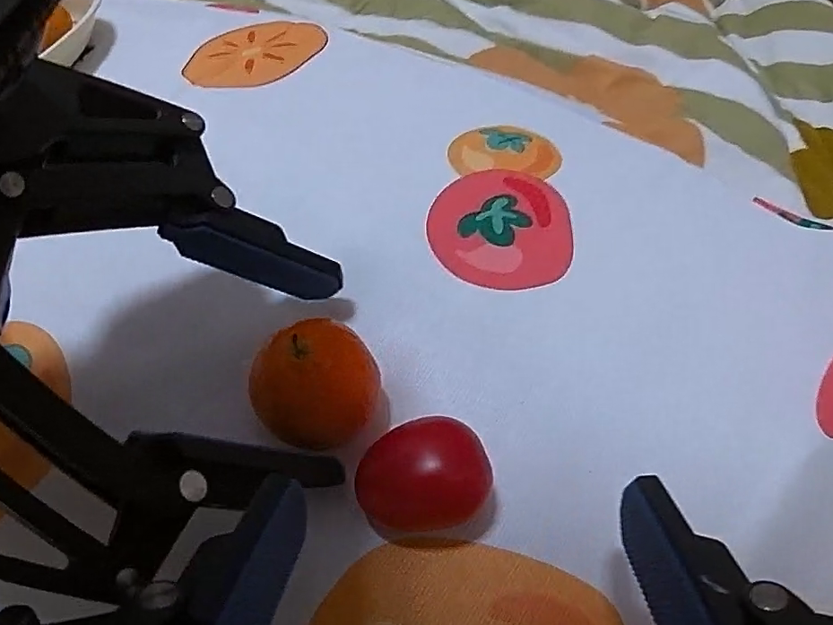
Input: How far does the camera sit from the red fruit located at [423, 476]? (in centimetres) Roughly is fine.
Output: Maybe 13 cm.
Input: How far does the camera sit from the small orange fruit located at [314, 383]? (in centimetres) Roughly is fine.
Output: Maybe 14 cm.
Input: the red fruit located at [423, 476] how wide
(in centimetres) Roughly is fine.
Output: The red fruit located at [423, 476]: about 4 cm.
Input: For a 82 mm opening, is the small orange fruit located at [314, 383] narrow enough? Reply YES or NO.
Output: YES
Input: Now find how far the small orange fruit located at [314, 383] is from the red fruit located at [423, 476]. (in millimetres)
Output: My estimate is 36 mm.
